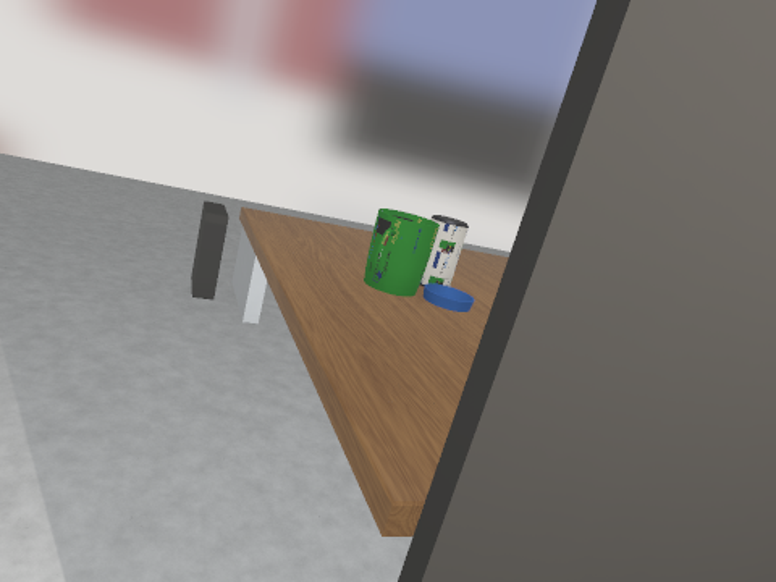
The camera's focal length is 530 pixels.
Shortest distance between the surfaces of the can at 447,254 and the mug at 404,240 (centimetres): 3.0
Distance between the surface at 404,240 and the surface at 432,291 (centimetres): 13.2
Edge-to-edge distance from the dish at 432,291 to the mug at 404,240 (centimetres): 0.8
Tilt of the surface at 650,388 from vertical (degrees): 0
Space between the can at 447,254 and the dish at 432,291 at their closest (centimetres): 1.9
